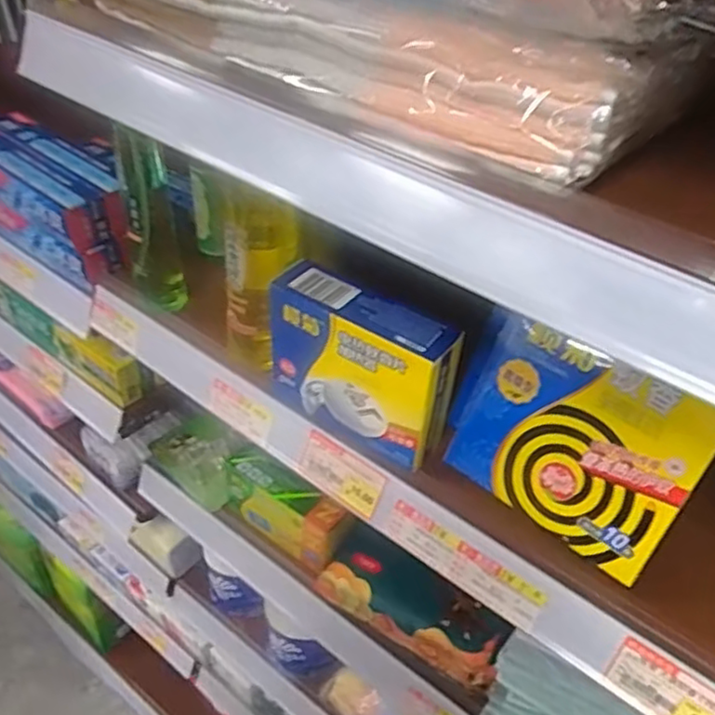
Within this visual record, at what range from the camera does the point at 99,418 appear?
30.31 inches

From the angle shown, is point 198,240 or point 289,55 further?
point 198,240

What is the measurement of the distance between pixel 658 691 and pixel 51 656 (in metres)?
1.905

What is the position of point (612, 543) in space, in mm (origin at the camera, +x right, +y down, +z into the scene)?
(153, 111, 404)

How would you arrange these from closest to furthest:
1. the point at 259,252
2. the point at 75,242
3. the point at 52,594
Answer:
the point at 259,252, the point at 75,242, the point at 52,594

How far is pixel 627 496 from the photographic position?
15.68 inches

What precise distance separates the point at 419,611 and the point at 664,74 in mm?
497

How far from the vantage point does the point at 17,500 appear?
1.472 m

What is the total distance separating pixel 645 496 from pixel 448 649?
29.9cm

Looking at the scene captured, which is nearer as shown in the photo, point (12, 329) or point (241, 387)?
point (241, 387)

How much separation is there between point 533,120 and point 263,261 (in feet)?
0.859

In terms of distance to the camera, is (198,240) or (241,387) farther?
(198,240)

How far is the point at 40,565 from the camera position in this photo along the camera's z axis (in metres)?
1.597

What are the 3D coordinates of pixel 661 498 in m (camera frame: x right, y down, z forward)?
(0.174, 0.081, 0.385)

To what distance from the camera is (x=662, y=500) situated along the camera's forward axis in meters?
0.386

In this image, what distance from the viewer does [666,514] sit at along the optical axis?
387mm

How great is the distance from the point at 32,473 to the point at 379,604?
760 mm

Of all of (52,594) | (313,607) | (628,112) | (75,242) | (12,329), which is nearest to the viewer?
(628,112)

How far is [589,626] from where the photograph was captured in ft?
1.318

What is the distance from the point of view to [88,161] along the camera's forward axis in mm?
659

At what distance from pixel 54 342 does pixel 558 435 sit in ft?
2.010

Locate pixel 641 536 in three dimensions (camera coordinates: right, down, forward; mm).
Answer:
(167, 106, 397)

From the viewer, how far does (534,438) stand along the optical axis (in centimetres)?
42.6
